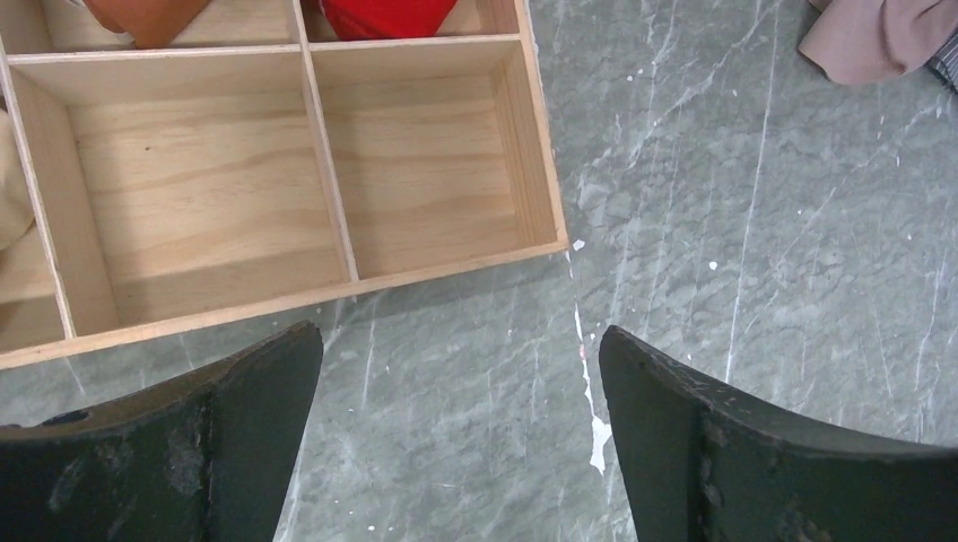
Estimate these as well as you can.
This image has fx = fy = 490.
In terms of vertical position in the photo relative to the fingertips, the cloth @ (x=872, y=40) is further up.
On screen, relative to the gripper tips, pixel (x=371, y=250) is higher.
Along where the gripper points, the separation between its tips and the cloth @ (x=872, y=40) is 303 mm.
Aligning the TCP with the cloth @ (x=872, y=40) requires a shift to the right.
